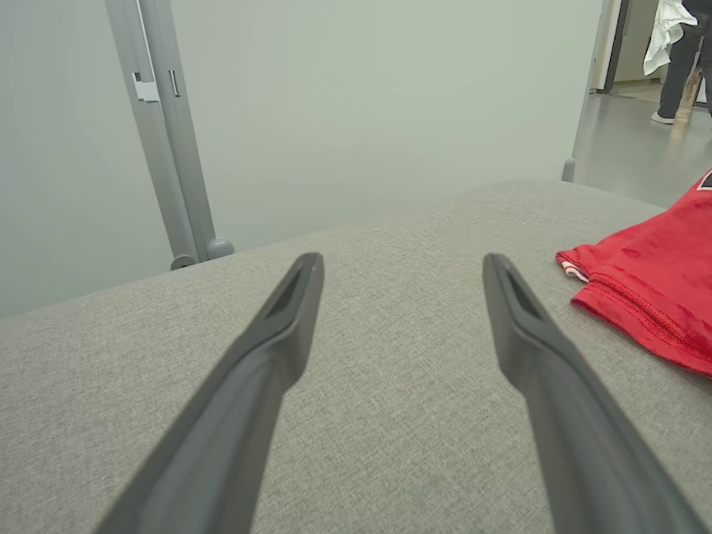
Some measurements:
Any idea how far the grey metal post at 155,117 is from the point at 25,234? [cm] -> 22.4 centimeters
Tell me the distance from the camera to the point at 104,30. [cm] -> 48.8 centimeters
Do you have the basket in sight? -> nope
As seen in the photo, which lies farther from the camera: the point at 149,57 or the point at 439,155? -> the point at 439,155
